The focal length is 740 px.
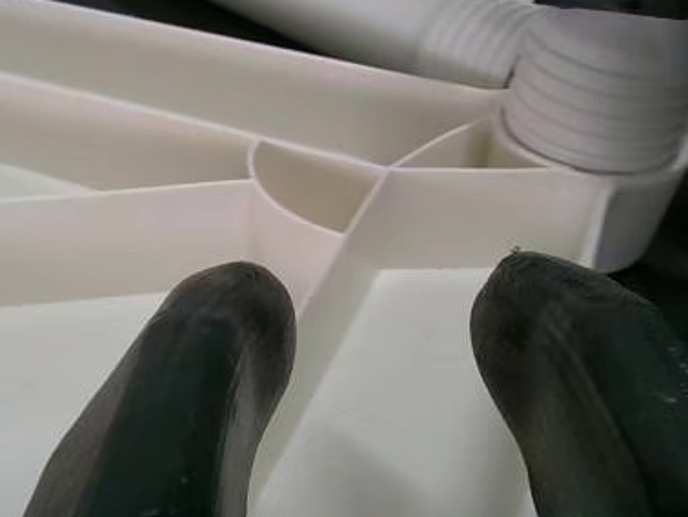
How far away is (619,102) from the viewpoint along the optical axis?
182mm

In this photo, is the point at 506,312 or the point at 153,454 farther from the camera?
the point at 506,312

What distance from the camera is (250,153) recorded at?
19.6 cm

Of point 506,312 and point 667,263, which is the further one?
point 667,263

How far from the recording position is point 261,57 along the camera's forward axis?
0.768ft

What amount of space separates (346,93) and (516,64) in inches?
2.02

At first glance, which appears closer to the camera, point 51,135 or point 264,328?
point 264,328

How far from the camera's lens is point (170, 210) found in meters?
0.180

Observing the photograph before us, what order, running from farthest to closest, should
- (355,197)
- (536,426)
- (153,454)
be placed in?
1. (355,197)
2. (536,426)
3. (153,454)

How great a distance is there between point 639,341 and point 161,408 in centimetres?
4.4

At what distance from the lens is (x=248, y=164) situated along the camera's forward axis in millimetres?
190

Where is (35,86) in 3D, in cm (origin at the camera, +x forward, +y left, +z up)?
(22.1, 9.5, 5.3)

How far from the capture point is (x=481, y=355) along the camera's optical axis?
0.104m

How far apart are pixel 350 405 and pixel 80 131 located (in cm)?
12.2

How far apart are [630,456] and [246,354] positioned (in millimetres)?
38

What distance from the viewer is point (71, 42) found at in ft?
0.819

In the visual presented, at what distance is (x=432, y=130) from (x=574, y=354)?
16.0 cm

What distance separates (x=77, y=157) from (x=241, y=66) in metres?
0.059

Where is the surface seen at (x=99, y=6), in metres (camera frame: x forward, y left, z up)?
(0.322, 0.110, 0.113)

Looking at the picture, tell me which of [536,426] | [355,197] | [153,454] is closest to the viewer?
[153,454]

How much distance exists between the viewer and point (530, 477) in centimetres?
8.6

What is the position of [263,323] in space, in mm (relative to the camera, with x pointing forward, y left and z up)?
(87, 10, -8)

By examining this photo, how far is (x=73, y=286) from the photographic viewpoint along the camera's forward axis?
18.1 cm
